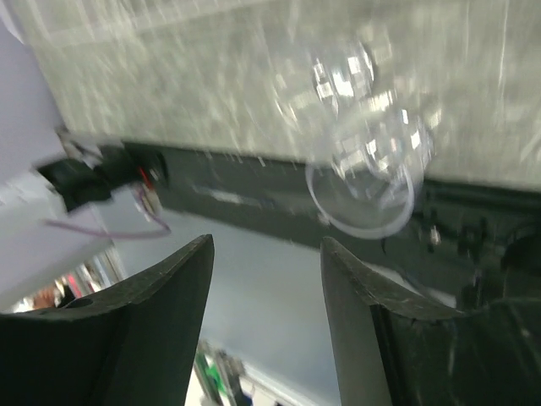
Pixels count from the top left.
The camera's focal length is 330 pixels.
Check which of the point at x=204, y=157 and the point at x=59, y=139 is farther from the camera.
point at x=59, y=139
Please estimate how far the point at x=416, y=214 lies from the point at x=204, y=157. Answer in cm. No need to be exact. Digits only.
30
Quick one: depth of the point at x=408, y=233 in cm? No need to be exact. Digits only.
34
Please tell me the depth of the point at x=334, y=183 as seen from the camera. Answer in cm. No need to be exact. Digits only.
36
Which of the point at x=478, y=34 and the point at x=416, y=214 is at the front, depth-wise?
point at x=478, y=34
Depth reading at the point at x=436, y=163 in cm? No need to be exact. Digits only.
29
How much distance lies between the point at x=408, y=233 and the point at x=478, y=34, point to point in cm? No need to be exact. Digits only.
19
